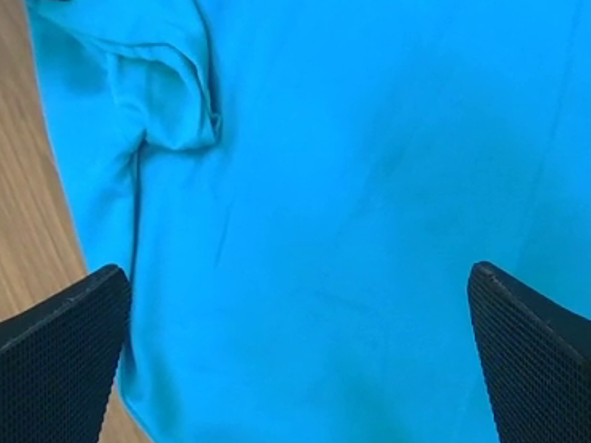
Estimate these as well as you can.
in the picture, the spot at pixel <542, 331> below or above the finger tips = below
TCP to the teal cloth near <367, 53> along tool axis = 15 cm
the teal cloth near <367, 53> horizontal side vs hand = right
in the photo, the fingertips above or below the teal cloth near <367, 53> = below
